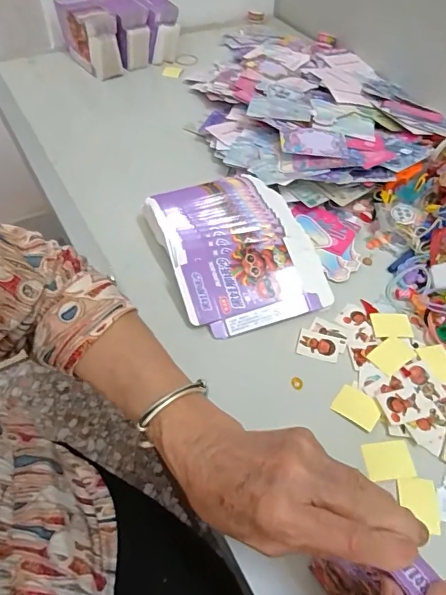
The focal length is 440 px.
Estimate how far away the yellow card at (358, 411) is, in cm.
39.1
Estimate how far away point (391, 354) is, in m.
0.424
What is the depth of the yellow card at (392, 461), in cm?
36.6
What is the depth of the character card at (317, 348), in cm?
43.3
